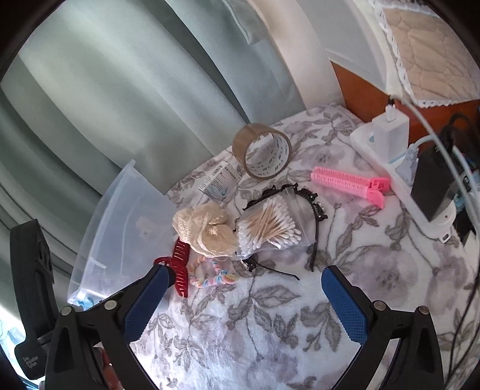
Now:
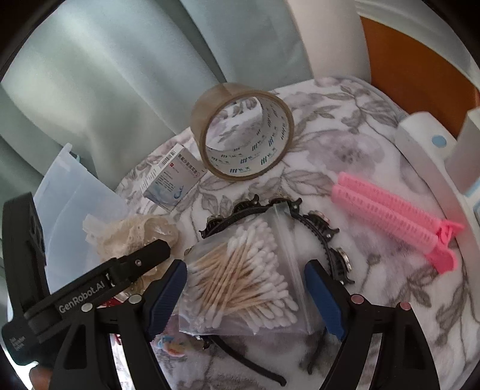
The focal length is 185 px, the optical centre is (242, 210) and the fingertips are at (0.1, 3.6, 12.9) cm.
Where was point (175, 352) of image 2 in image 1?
[229, 280]
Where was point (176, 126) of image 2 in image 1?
[214, 149]
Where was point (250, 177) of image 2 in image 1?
[269, 177]
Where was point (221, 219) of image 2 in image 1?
[255, 200]
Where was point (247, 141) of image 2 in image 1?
[265, 157]
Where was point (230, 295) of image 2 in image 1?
[265, 231]
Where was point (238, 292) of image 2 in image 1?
[269, 229]
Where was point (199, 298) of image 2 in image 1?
[249, 234]
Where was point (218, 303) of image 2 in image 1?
[259, 235]
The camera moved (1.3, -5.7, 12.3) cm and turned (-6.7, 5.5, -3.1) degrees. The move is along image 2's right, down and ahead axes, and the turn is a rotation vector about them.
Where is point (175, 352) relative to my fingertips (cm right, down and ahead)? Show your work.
Match in image 1: (229, 280)
Lens distortion: too large to triangulate
Depth by eye ≈ 11.4 cm
Right of the camera ≈ -5.7 cm
Down from the camera ≈ 11.9 cm
Offset = (right, down, depth) - fingertips = (-5.7, 11.9, 11.4) - (0.1, 3.6, 12.9) = (-5.8, 8.3, -1.5) cm
If I closed now, would that point be between the fingertips? no
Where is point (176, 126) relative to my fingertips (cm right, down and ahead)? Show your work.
Match in image 1: (214, 149)
Lens distortion: too large to triangulate
Depth by eye ≈ 26.6 cm
Right of the camera ≈ -10.8 cm
Down from the camera ≈ -13.7 cm
Offset = (right, down, depth) - fingertips = (-10.8, -13.7, 26.6) - (0.1, 3.6, 12.9) = (-10.9, -17.3, 13.7) cm
If I closed now, would that point be between the fingertips? no
